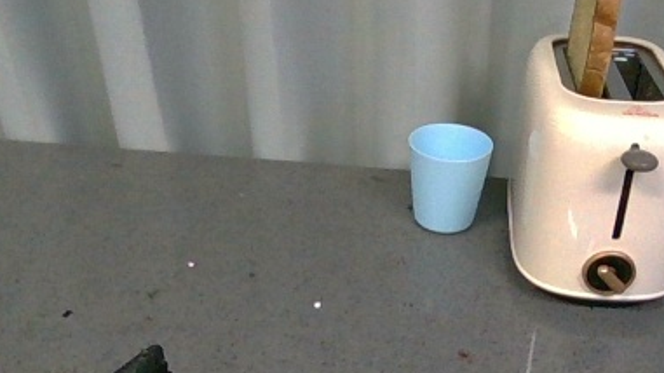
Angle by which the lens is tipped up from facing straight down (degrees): 62
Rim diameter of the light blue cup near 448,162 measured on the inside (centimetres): 7.0
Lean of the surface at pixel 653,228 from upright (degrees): 2
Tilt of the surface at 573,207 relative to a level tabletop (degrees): 89
